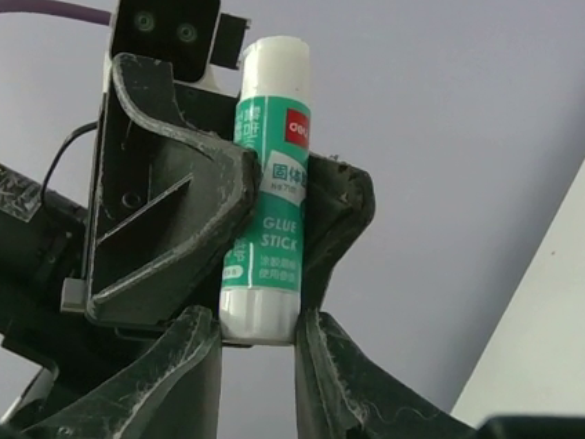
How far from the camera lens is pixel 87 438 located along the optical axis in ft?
0.223

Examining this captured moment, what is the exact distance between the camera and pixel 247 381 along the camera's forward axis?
0.700 meters

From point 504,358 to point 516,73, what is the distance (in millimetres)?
341

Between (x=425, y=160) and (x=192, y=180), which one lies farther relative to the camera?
(x=425, y=160)

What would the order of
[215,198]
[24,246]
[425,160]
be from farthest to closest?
1. [425,160]
2. [24,246]
3. [215,198]

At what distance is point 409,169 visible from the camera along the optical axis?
725mm

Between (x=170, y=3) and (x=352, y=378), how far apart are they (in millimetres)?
206

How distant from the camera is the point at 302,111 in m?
0.154

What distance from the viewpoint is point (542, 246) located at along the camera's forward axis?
710mm

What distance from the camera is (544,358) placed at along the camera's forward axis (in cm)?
60.4

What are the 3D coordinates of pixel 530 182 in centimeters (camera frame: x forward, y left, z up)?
(75.0, -29.2, 4.4)

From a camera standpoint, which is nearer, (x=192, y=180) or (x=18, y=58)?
(x=192, y=180)

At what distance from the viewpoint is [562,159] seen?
755 mm

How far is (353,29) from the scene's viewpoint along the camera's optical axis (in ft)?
2.326

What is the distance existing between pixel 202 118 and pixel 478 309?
59.3 cm

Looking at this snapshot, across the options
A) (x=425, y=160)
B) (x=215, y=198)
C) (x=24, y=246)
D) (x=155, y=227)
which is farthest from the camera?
(x=425, y=160)

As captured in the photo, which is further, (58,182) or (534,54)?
(534,54)

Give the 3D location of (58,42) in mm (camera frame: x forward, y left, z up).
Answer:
(654, 257, 194)

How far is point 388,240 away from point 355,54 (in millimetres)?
222

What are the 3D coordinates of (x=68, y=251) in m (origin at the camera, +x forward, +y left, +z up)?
(0.267, 0.102, -0.015)

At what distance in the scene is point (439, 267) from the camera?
735 mm

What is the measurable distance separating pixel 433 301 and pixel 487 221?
118 mm

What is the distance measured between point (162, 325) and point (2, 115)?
1.828 ft
